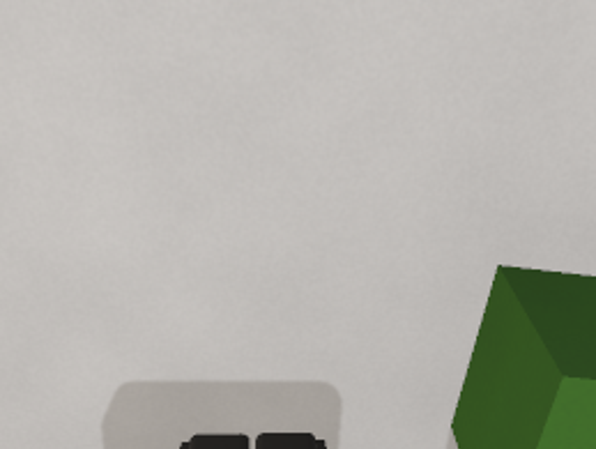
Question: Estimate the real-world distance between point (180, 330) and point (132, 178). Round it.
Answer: 1 inch

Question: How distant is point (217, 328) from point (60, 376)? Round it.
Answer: 1 inch

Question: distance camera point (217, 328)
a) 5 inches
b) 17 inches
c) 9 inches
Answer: a

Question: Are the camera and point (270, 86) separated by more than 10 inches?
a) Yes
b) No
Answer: b

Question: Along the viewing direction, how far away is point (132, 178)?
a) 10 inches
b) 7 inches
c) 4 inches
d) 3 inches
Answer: c

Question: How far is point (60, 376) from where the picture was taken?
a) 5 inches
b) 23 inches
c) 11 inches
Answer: a

